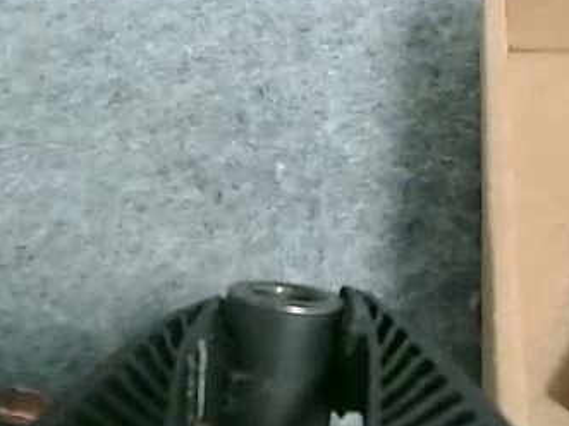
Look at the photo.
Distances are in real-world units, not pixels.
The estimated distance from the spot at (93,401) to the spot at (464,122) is 15.9 centimetres.
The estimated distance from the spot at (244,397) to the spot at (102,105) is 15.0 centimetres.
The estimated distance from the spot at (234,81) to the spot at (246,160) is 3.3 centimetres.
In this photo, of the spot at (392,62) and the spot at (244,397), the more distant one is the spot at (392,62).
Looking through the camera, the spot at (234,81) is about 24.8 centimetres away.
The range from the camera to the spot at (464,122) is 22.9 centimetres.
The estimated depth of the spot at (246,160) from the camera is 22.9 centimetres.
